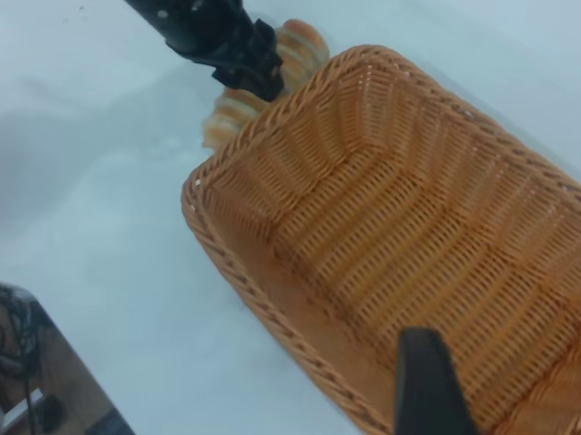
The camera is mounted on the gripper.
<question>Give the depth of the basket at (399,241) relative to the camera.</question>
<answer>0.482 m.</answer>
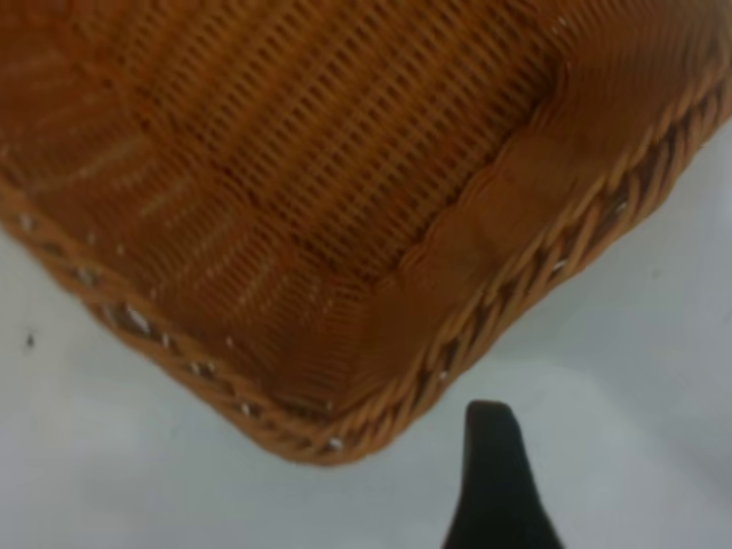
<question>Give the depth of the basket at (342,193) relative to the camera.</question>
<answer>0.278 m.</answer>
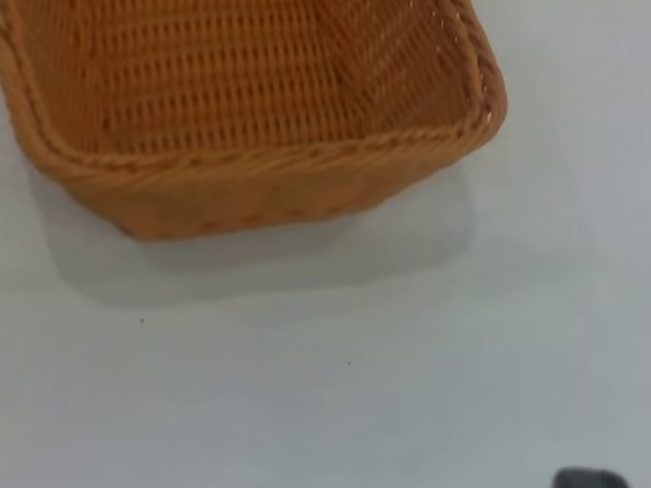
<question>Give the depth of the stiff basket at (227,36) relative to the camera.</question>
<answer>0.530 m.</answer>
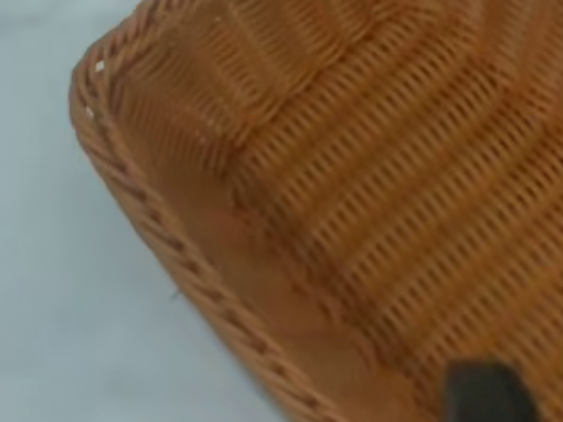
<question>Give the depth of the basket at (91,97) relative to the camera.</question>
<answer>0.428 m.</answer>
